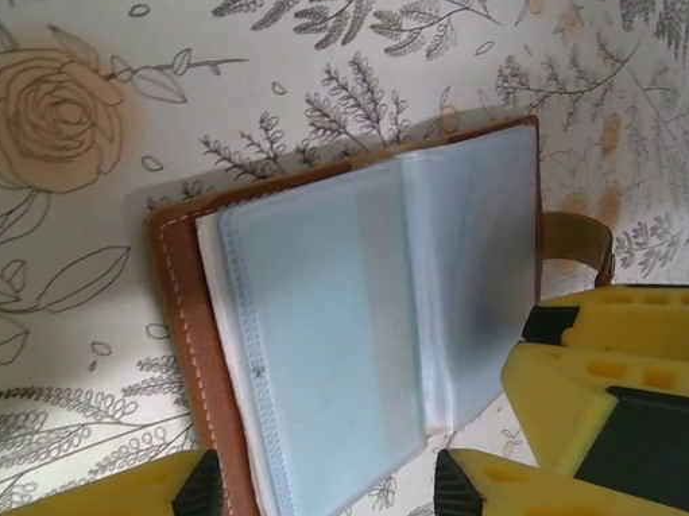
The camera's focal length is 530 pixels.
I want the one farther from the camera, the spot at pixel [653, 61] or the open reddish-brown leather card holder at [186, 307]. The spot at pixel [653, 61].
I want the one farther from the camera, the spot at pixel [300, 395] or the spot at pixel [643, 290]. The spot at pixel [643, 290].
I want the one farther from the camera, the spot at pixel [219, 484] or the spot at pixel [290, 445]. The spot at pixel [290, 445].
